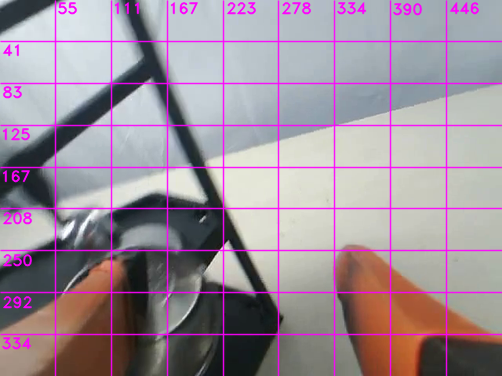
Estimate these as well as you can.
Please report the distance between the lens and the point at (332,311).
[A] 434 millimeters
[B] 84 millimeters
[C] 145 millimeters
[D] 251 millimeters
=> A
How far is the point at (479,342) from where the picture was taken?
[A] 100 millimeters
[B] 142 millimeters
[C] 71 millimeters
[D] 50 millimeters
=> C
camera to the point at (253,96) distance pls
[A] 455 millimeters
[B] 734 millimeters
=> B
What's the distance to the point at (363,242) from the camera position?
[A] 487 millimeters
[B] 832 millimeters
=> A
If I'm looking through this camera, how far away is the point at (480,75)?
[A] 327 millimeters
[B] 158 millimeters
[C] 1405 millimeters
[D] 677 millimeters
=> D
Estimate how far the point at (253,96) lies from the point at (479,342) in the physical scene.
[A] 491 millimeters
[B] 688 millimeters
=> B
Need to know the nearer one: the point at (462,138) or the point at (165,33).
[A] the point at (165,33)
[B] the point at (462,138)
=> B
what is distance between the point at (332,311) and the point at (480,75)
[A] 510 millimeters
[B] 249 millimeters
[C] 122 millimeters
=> A
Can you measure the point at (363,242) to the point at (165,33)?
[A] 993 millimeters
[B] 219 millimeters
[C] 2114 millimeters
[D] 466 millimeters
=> D
